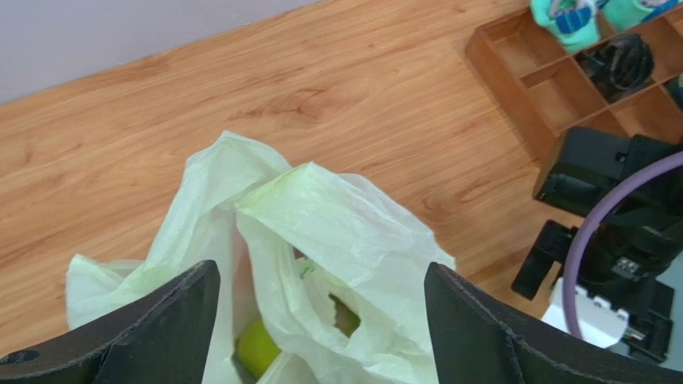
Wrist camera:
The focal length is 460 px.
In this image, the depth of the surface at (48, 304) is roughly 47.2 cm.
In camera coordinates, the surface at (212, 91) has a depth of 59.3 cm.
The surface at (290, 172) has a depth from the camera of 24.3 cm.
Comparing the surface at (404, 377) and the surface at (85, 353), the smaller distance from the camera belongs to the surface at (85, 353).
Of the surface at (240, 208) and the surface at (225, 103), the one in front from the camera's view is the surface at (240, 208).
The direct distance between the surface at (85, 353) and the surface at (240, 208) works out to 17.0 cm.
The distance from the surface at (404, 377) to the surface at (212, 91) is 45.6 cm.
